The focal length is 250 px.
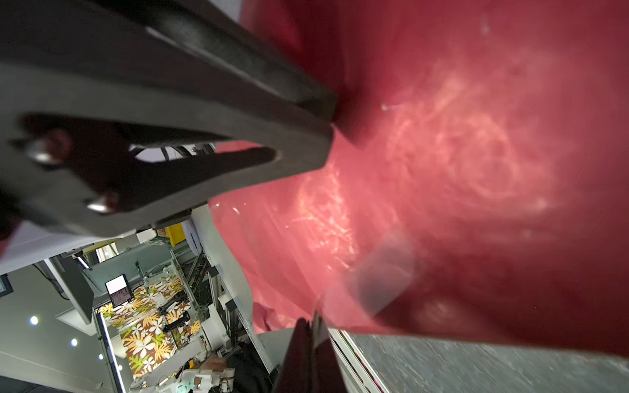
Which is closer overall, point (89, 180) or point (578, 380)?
point (89, 180)

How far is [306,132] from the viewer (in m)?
0.063

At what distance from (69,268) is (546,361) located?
1102 millimetres

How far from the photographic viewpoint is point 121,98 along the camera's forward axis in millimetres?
43

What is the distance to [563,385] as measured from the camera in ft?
0.418

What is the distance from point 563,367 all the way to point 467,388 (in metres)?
0.070

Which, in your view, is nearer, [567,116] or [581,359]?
[567,116]

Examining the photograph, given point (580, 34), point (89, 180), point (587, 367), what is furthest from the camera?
point (587, 367)

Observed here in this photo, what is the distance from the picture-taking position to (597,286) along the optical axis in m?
0.044

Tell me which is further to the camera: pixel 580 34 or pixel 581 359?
pixel 581 359

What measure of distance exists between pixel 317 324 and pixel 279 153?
0.054 meters

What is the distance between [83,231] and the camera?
7.1 centimetres

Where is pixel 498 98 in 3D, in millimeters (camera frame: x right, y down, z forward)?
(33, -17, 45)

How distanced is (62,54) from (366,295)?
0.102m

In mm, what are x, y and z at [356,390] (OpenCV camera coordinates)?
(11, 46, 63)

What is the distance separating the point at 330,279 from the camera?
0.109 m

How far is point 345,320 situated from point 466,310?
5.8 cm

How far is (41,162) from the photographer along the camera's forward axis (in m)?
0.050

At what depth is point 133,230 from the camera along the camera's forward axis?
0.253 feet

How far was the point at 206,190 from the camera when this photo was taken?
75mm

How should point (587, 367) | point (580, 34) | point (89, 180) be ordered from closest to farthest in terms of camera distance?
point (580, 34) < point (89, 180) < point (587, 367)

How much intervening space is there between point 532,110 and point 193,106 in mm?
61

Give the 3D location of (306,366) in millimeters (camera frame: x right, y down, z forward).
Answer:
(-2, 43, 67)
